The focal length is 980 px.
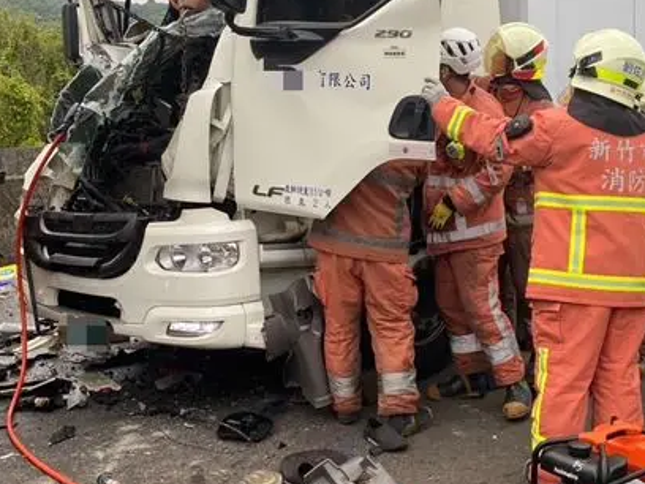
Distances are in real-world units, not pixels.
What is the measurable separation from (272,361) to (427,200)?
1.54 m

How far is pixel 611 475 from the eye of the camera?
3.09 m

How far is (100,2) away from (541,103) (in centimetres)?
308

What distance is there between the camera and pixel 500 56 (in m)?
5.26

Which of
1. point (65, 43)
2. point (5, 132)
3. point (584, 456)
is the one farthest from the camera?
point (5, 132)

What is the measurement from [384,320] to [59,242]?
1779mm

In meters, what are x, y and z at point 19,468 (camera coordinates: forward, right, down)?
(4.68, -1.41, 1.06)

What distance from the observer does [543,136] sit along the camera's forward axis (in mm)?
3681

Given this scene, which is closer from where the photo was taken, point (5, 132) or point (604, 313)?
point (604, 313)

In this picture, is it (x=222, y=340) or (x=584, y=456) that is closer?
(x=584, y=456)

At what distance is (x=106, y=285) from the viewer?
16.4ft

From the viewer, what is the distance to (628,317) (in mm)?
3778

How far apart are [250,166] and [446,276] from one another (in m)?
1.28

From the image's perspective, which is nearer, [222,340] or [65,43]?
[222,340]

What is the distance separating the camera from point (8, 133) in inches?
585

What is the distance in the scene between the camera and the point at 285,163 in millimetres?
4743

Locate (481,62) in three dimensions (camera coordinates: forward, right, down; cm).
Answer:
(509, 83, -94)

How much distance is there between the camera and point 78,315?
210 inches

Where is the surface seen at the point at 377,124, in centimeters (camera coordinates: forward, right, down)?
(457, 26, -55)

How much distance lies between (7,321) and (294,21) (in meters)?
4.36

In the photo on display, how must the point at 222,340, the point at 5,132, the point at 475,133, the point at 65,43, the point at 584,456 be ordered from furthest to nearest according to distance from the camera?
the point at 5,132 > the point at 65,43 > the point at 222,340 > the point at 475,133 > the point at 584,456

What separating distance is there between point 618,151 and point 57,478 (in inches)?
110

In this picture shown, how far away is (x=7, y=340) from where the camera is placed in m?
7.03
